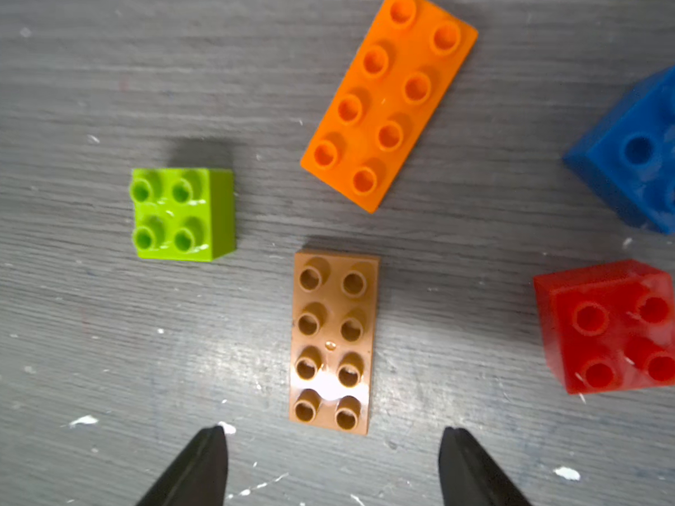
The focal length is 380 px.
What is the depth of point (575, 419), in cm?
13.2
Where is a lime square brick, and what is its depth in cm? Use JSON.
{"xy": [183, 213], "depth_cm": 13.8}
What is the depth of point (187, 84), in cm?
15.1
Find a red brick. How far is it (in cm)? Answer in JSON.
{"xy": [609, 326], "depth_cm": 10.8}
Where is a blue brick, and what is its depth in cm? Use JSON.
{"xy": [668, 149], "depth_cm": 10.1}
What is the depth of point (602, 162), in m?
0.10
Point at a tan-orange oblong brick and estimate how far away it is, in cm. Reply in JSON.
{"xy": [331, 340], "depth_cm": 13.8}
